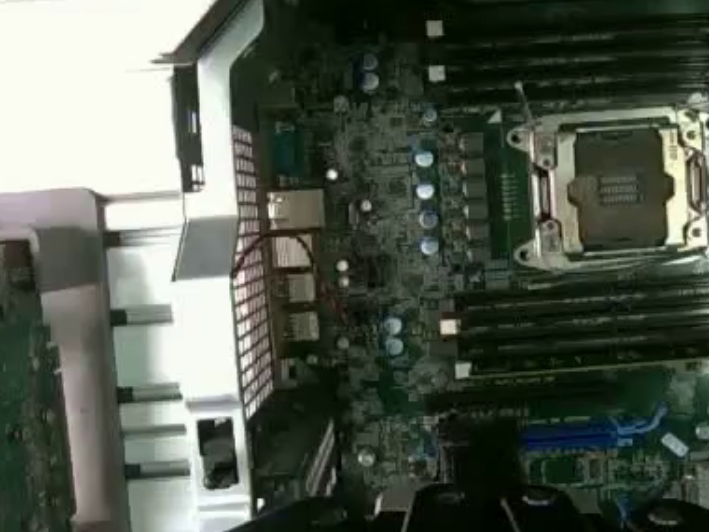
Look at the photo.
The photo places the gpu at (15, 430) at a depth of 12.9 inches.
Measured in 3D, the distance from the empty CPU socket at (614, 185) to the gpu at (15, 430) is 11.2 inches.
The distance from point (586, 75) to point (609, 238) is 3.1 inches.
